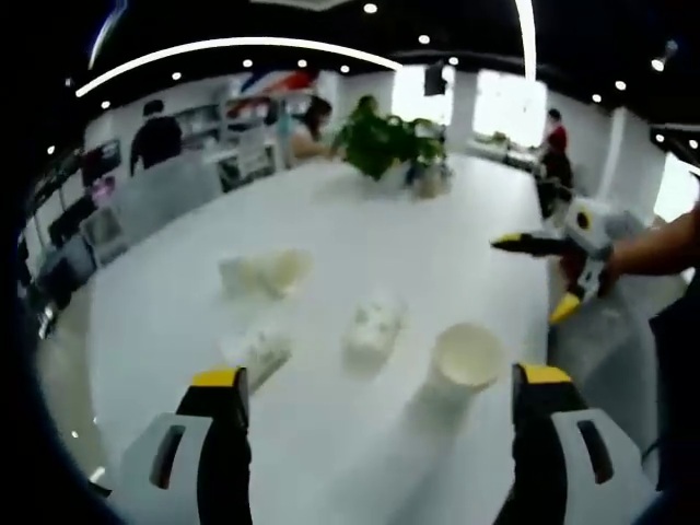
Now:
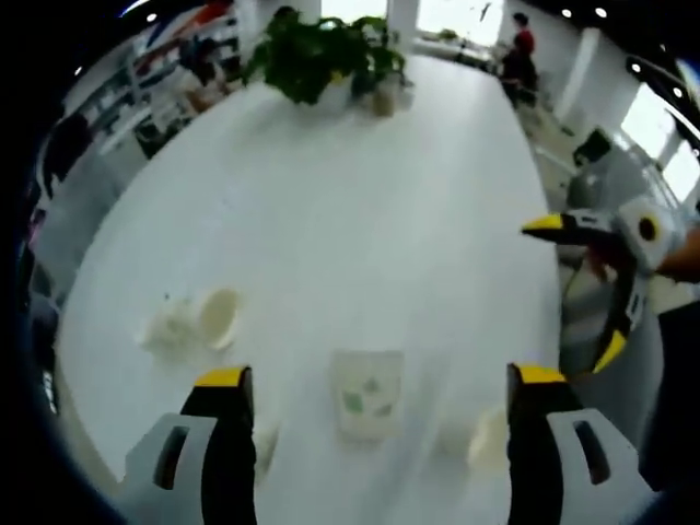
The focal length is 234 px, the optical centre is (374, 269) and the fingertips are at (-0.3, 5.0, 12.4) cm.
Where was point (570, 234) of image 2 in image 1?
[527, 243]
